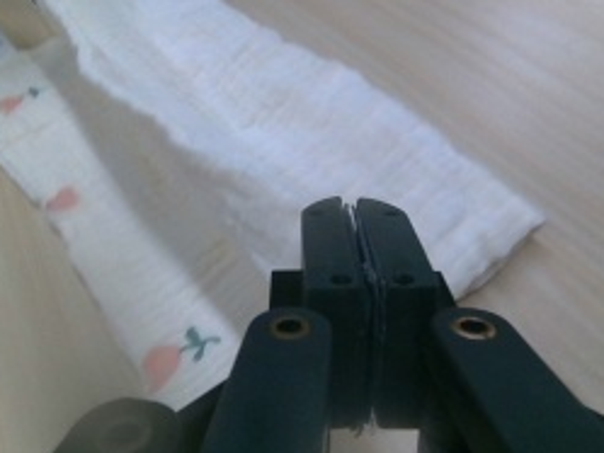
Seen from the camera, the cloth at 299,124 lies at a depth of 22.9 centimeters.
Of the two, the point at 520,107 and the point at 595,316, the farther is the point at 520,107.
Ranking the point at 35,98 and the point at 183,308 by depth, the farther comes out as the point at 35,98.
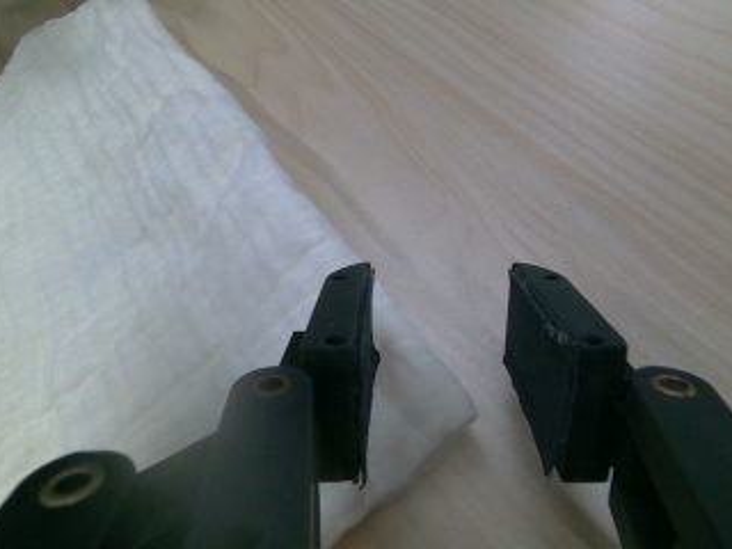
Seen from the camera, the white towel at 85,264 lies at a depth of 17.4 centimeters.
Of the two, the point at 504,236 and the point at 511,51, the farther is the point at 511,51.
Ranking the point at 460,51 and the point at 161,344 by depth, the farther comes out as the point at 460,51.
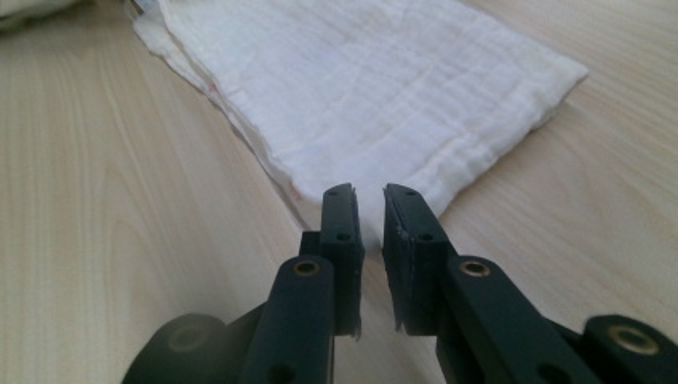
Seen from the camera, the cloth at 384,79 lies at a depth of 18.1 centimeters.
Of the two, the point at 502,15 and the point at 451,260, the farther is the point at 502,15.
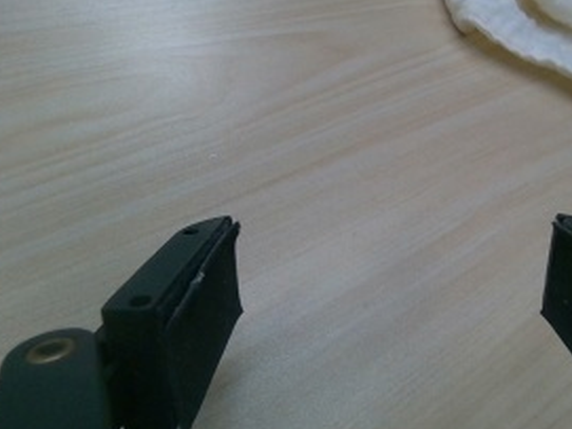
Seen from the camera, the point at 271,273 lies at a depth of 13.7 centimeters.
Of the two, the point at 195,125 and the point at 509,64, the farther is the point at 509,64.
